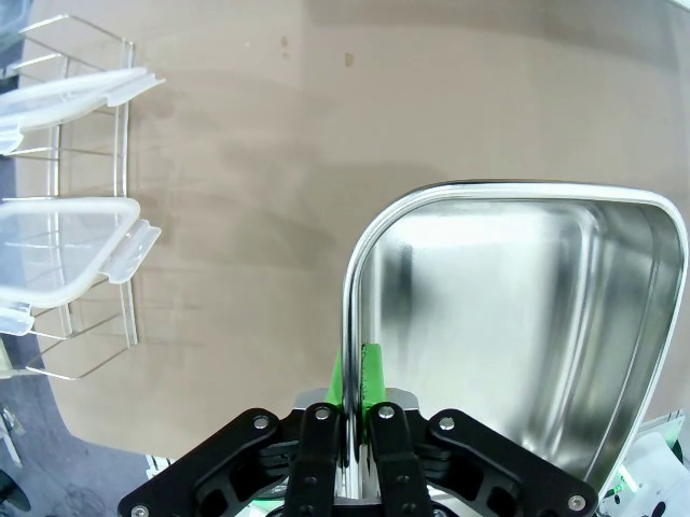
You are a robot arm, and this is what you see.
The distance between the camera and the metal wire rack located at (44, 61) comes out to 293 mm.
